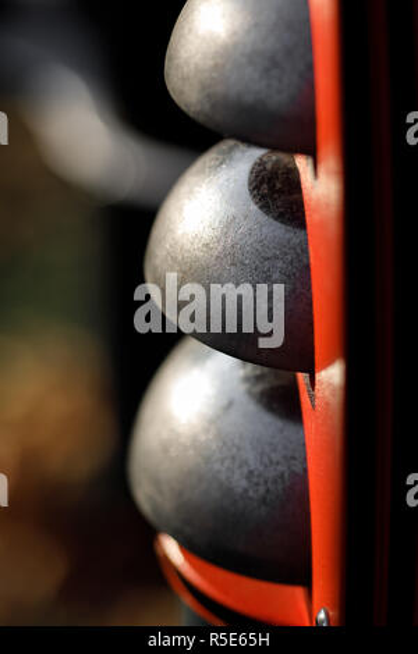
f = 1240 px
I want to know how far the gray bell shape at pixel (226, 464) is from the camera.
60.8cm
